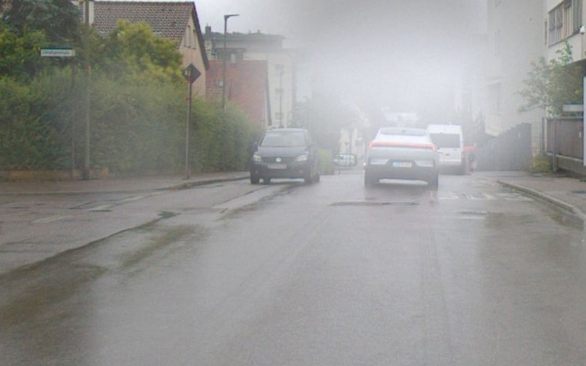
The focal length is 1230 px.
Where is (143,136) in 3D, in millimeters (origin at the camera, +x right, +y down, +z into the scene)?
(-4138, -1281, 35666)

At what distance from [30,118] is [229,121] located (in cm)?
2081

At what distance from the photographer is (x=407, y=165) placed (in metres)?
31.7

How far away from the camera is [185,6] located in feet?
225

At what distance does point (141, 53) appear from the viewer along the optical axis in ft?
157

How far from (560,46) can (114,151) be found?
1552 inches

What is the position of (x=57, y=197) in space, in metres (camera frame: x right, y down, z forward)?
(-4.94, 0.25, 27.35)

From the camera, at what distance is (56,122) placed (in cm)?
3071

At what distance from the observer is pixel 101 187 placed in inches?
1181

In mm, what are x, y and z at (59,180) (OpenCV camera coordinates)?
(-5517, -92, 30691)

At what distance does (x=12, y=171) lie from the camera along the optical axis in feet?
98.2

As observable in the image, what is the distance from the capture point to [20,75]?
32.4m

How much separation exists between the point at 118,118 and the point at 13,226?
14.4m

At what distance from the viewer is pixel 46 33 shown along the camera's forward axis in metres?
33.4

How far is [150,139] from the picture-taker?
36809 millimetres
